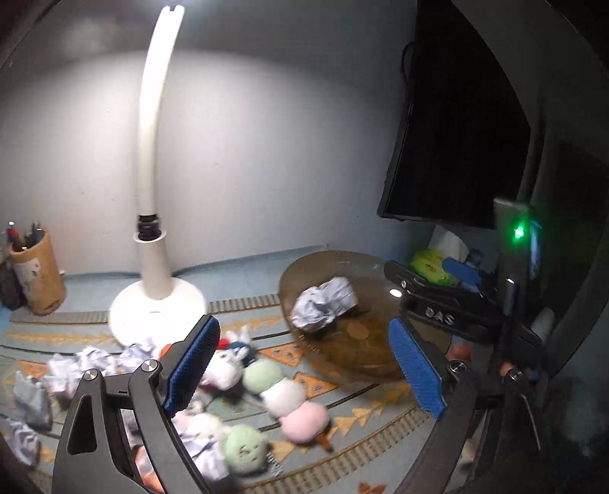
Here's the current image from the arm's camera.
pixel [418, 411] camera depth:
23 cm
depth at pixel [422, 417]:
22 cm
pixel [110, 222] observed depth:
29 cm
